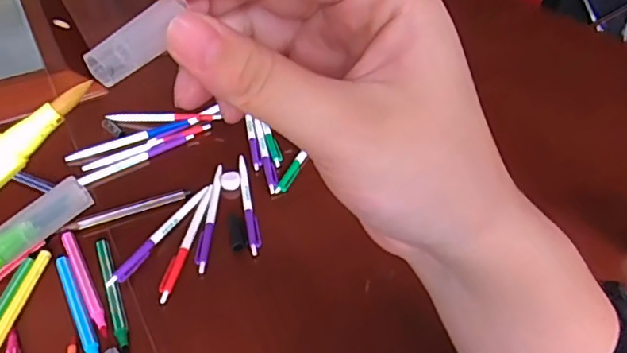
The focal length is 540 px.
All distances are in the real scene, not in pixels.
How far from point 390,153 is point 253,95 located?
4.1 centimetres

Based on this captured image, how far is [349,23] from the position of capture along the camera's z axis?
6.39 inches

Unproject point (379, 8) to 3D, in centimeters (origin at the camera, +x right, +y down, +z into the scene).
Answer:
(1.9, -4.8, 15.5)

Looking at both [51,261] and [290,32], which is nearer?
[290,32]

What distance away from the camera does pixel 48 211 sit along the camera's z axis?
16.0 centimetres

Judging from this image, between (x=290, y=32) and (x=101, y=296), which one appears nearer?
(x=290, y=32)

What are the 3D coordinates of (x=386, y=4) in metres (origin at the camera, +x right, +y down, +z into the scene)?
(0.021, -0.049, 0.154)

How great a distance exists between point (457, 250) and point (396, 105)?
0.054 m

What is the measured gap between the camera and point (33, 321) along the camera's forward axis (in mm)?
413

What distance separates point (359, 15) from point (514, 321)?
124mm

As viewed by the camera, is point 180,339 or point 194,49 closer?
point 194,49

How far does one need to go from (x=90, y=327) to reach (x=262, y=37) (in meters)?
0.311

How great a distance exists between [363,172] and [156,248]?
35.6cm

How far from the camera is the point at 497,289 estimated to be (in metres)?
0.187

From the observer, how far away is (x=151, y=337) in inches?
15.84

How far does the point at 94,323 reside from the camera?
0.408 meters

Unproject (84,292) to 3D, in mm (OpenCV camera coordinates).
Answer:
(-183, 92, 430)

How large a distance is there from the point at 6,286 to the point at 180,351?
0.160 m

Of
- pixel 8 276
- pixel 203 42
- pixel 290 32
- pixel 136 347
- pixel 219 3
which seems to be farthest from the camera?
pixel 8 276

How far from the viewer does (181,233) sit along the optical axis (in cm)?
47.8

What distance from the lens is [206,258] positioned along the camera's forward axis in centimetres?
45.9

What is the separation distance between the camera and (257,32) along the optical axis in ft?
0.614

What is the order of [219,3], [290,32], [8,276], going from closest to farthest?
1. [219,3]
2. [290,32]
3. [8,276]
